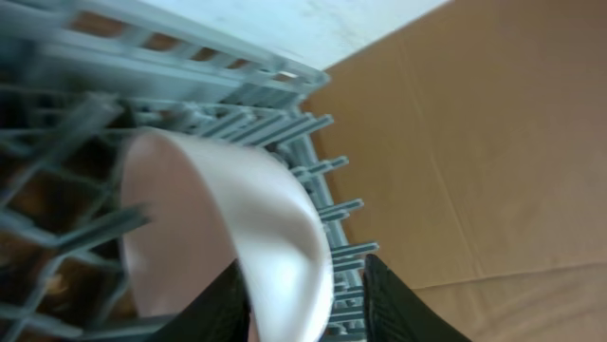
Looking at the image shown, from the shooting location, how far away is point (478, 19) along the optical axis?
0.43m

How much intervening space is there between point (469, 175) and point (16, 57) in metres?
0.49

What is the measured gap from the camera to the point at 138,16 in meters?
0.17

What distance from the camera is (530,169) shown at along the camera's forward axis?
405 mm

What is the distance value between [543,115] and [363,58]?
0.27 meters

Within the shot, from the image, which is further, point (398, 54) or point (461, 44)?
point (398, 54)

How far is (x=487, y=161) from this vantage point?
0.43 metres

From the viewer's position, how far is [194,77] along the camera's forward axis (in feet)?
0.83

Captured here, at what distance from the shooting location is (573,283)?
1.276 ft

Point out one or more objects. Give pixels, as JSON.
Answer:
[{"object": "white bowl", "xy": [228, 209]}]

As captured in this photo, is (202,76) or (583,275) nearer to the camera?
(202,76)

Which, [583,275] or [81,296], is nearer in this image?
[81,296]

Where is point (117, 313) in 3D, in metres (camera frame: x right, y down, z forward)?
(-0.114, 0.089, 0.189)

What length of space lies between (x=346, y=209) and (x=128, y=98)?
24.7 centimetres

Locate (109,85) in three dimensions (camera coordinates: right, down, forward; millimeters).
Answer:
(-132, -58, 212)

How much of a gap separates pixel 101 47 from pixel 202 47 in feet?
0.23

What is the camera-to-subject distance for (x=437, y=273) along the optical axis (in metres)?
0.47

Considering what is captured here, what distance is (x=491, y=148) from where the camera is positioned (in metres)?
0.43
